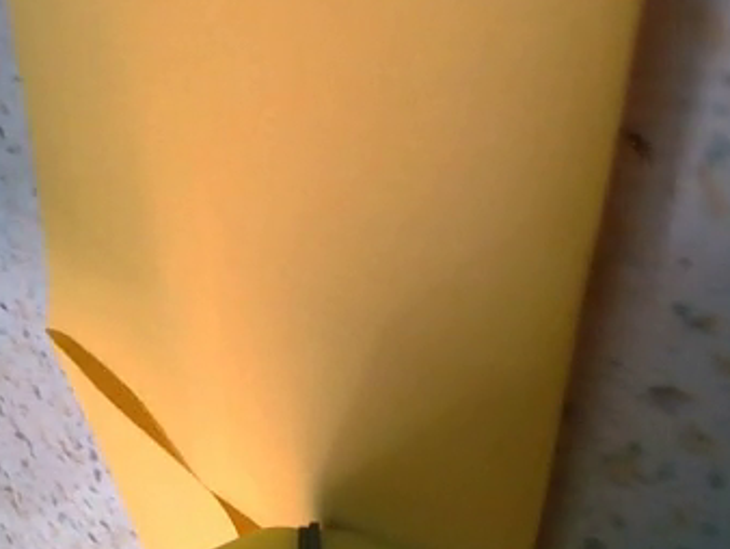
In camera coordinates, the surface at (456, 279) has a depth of 0.073 meters.
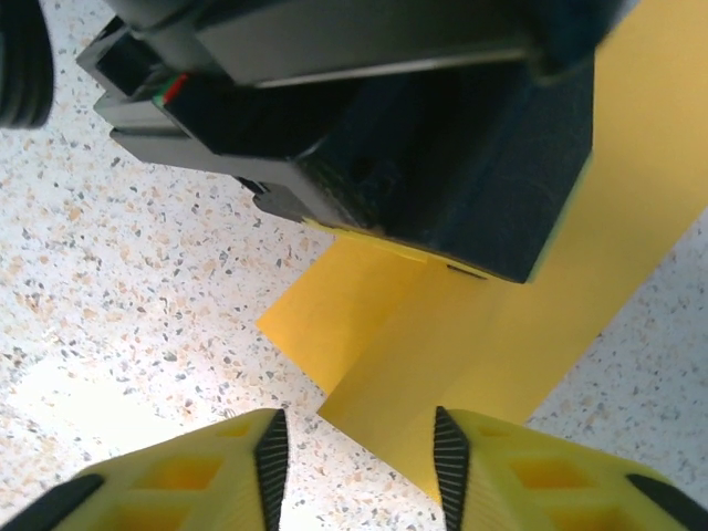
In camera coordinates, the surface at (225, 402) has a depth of 0.158 meters.
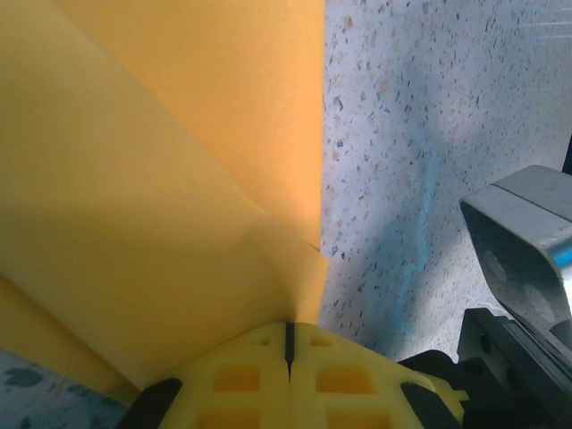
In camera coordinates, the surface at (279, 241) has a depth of 0.082 meters.
